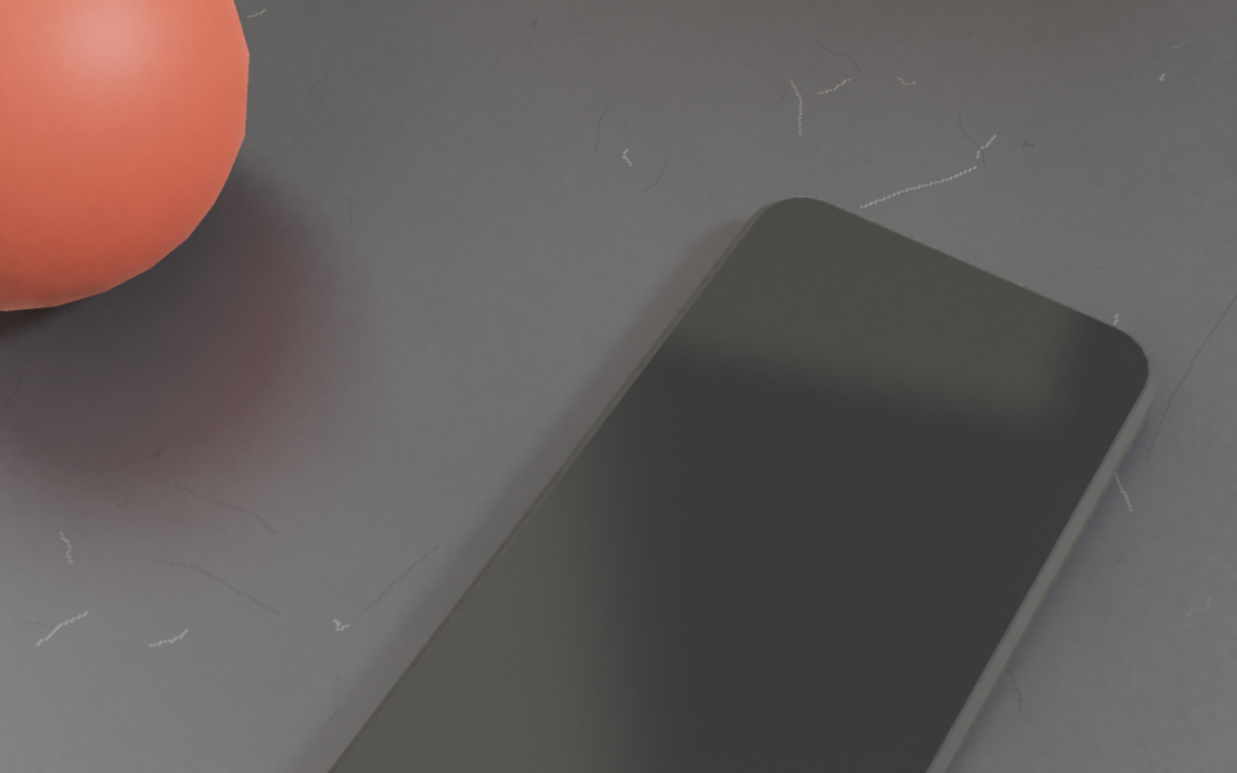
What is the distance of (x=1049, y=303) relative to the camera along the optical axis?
29.3 cm

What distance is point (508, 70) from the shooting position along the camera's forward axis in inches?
13.44

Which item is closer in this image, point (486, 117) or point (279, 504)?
point (279, 504)

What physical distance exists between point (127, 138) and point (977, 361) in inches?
5.39

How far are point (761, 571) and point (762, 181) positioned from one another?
0.279 feet

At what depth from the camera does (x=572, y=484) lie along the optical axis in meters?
0.277

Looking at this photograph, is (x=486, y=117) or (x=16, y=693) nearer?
(x=16, y=693)

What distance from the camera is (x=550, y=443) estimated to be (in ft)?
0.956

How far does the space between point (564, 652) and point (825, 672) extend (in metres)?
0.038

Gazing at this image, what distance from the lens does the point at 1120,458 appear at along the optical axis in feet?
0.911

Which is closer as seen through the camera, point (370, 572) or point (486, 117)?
point (370, 572)

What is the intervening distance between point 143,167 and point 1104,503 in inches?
6.20

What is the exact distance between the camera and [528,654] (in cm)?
26.1

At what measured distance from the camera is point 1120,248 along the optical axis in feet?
1.016

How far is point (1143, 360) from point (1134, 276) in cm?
2.5

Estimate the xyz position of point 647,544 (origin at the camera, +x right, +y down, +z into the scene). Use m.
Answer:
(0.004, 0.024, 0.270)

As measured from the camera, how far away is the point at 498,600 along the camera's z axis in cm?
26.6

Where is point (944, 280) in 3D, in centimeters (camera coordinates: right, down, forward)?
(5.4, -1.8, 29.7)

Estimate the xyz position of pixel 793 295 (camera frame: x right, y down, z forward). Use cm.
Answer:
(2.9, -1.5, 29.7)

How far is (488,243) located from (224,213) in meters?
0.049

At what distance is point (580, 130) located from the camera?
33.1cm
